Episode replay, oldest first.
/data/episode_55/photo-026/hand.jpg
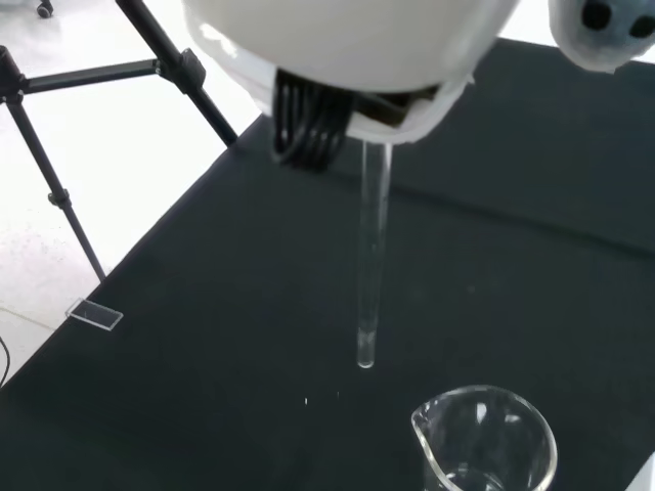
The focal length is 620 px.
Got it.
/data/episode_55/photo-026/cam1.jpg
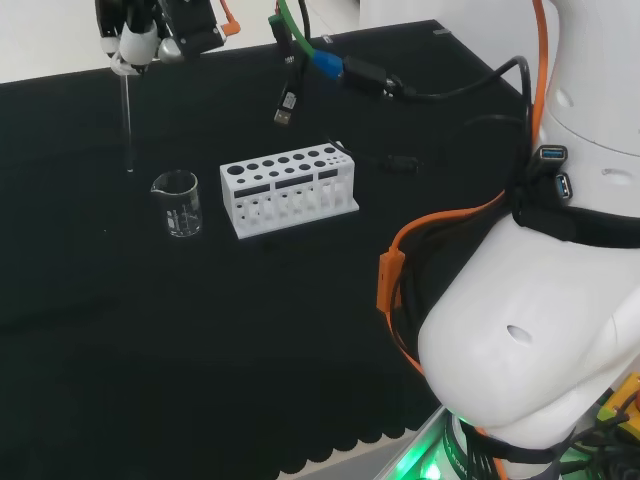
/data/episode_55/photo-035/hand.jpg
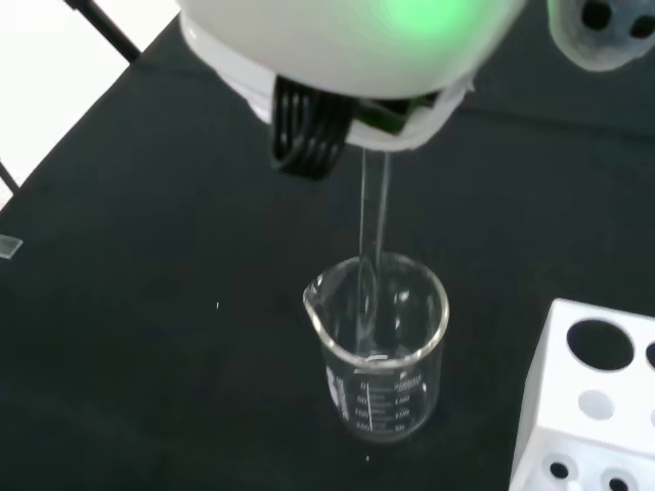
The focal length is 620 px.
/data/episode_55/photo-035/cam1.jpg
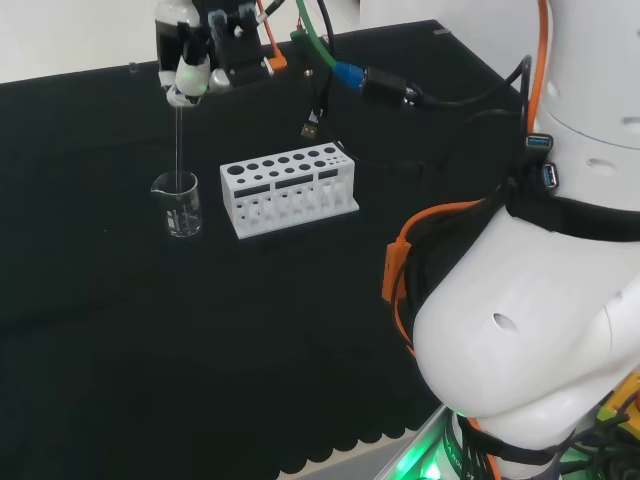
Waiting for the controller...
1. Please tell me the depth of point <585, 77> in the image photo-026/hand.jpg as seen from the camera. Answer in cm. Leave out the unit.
74.8
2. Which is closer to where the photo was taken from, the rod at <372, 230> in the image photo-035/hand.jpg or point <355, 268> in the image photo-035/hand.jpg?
point <355, 268> in the image photo-035/hand.jpg
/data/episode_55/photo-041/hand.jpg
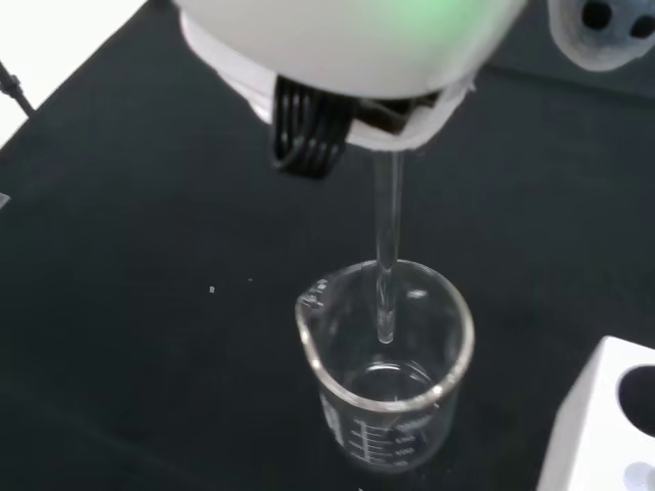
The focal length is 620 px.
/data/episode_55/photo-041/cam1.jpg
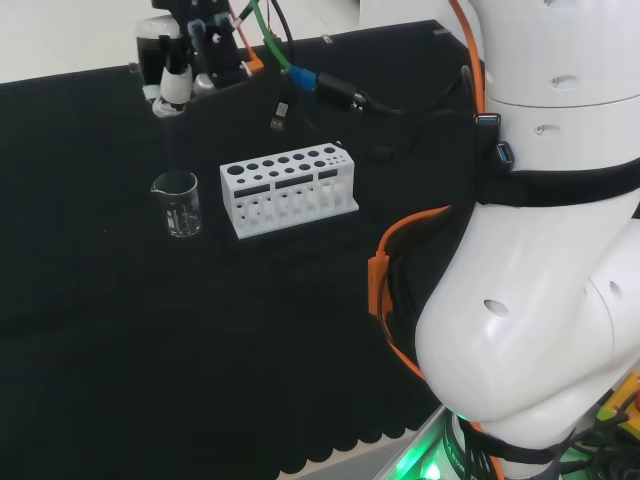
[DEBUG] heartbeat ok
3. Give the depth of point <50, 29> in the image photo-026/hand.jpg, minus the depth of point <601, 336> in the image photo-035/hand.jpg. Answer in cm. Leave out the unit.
221.5
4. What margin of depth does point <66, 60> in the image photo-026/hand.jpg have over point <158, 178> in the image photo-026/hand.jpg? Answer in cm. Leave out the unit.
54.6
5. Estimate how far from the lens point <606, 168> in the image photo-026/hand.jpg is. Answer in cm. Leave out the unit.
62.9
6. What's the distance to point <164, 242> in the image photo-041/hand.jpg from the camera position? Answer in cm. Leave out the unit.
41.5
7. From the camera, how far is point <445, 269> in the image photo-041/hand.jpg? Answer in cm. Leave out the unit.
38.3
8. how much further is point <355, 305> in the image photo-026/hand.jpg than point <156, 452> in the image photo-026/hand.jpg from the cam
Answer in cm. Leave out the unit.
8.3
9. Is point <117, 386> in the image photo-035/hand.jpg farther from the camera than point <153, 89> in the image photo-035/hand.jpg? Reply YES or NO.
NO.
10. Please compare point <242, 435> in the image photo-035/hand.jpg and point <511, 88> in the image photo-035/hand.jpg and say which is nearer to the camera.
point <242, 435> in the image photo-035/hand.jpg
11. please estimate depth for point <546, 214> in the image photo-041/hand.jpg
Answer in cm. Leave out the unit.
39.9
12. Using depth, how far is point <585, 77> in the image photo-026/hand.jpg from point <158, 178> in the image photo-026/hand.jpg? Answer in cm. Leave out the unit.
130.9
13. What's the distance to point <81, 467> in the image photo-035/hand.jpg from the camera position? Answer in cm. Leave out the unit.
37.6
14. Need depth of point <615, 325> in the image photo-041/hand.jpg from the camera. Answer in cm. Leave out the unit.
35.1
